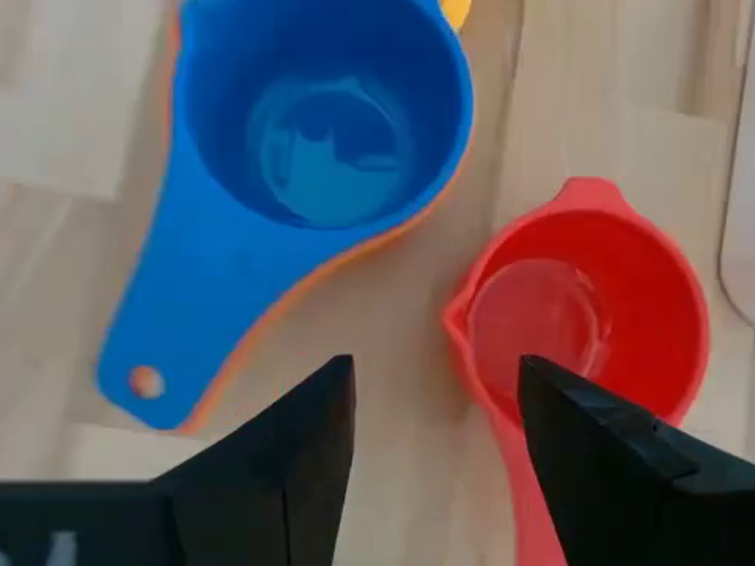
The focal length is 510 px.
the blue cup at column 324, row 88 fingertip range (inches): 4
the red cup at column 579, row 293 distance from fingertips (inches): 4
